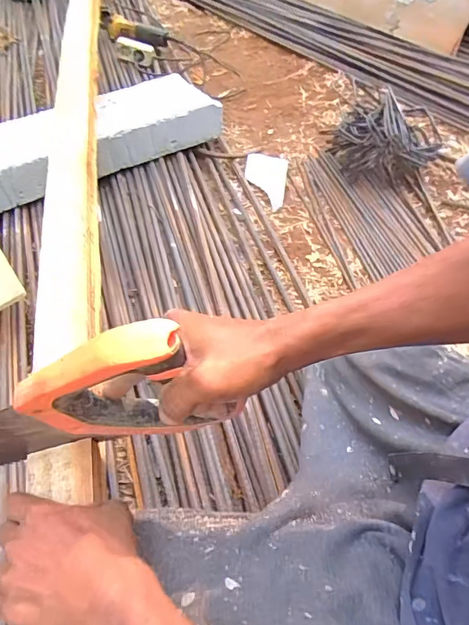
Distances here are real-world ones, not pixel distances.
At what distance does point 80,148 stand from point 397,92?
0.858 m

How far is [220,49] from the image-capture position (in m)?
1.481

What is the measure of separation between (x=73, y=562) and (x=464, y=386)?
0.420 metres

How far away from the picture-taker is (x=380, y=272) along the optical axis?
0.895 metres

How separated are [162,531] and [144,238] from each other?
65.3cm

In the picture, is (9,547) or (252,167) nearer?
(9,547)

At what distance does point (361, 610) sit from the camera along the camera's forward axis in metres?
0.316

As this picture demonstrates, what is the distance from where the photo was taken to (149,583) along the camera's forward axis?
276 millimetres

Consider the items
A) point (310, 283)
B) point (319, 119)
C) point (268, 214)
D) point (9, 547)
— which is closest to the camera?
point (9, 547)

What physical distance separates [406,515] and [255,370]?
0.250 metres

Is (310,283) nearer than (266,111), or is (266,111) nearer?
(310,283)

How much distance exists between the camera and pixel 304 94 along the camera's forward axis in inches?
50.83

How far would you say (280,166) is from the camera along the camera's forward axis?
110.0 cm

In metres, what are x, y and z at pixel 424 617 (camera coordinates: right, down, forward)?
(0.135, 0.218, 0.321)

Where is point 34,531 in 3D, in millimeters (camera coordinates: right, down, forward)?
(-137, 149, 303)

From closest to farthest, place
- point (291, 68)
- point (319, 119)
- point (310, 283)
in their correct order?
point (310, 283) → point (319, 119) → point (291, 68)

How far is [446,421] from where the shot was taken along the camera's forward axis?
1.543 feet

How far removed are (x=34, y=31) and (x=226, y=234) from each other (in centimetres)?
107.7

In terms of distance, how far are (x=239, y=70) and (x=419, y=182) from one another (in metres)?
0.711

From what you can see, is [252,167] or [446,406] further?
[252,167]

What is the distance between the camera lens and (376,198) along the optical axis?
999mm

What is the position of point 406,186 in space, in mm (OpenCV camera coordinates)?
(392, -288, 1021)

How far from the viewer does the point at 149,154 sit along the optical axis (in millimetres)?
1032
